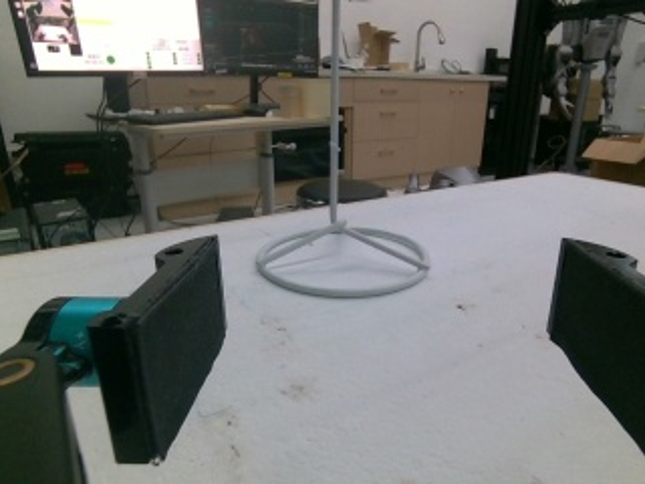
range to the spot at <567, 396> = 197 millimetres.
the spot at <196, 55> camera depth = 1713 millimetres.
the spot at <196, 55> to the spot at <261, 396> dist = 1766 millimetres.
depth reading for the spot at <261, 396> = 202 millimetres.
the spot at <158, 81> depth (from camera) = 2340 millimetres.
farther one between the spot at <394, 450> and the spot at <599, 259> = The spot at <394, 450>.
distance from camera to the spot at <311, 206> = 1452 millimetres.
